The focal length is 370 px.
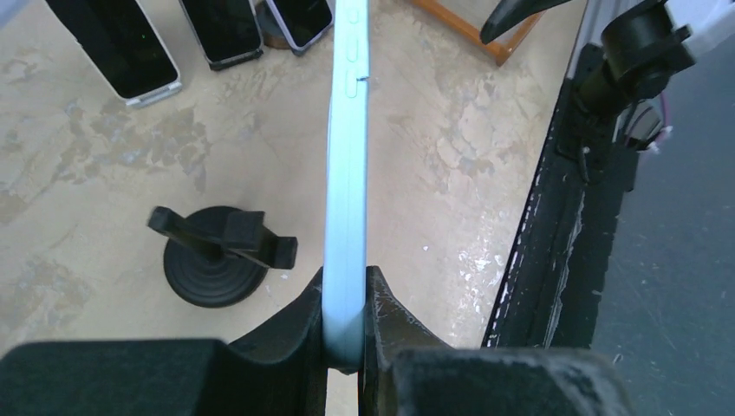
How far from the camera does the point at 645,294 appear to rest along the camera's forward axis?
44.1cm

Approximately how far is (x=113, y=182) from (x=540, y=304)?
513 mm

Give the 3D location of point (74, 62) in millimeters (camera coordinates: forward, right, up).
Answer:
(467, -378, 189)

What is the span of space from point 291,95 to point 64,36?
0.302m

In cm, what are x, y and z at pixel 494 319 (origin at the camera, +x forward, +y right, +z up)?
(42.1, 13.8, -12.2)

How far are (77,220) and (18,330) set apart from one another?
11.9cm

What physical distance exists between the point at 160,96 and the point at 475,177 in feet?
1.332

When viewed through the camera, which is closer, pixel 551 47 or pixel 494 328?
pixel 494 328

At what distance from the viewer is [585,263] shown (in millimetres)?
445

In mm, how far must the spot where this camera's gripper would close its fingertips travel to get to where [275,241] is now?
172

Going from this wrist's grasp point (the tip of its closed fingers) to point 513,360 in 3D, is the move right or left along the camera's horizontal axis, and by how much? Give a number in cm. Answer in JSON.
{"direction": "right", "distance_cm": 2.0}

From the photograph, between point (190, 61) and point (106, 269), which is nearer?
point (106, 269)

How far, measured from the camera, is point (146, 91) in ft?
1.439

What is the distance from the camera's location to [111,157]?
435mm

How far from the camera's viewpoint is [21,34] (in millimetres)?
471

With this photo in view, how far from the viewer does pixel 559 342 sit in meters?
0.413

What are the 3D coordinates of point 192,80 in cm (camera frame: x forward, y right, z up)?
(47.6, -23.2, 16.9)

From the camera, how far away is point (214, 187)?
0.437 meters

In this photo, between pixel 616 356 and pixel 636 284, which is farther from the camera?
pixel 636 284

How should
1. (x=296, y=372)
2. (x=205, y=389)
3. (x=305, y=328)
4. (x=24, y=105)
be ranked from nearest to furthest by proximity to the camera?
1. (x=205, y=389)
2. (x=296, y=372)
3. (x=305, y=328)
4. (x=24, y=105)

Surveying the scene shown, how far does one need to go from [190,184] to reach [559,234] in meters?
0.449

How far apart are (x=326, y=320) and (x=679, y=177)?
1.924 feet

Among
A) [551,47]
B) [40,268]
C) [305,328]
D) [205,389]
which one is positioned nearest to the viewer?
[205,389]

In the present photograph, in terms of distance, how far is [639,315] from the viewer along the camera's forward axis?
433mm

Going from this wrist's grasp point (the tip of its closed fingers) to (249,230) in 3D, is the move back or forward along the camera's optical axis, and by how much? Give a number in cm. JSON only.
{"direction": "forward", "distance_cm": 10.0}

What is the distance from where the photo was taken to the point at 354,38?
0.411ft

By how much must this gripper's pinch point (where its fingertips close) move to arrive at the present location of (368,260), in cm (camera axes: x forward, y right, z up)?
(28.1, 0.3, -3.1)
